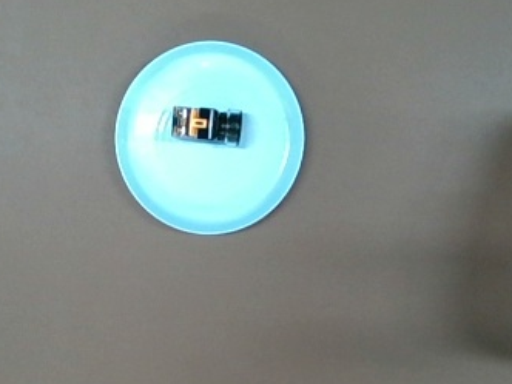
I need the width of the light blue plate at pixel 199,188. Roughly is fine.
18cm
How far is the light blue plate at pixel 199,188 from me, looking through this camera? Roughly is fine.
60cm
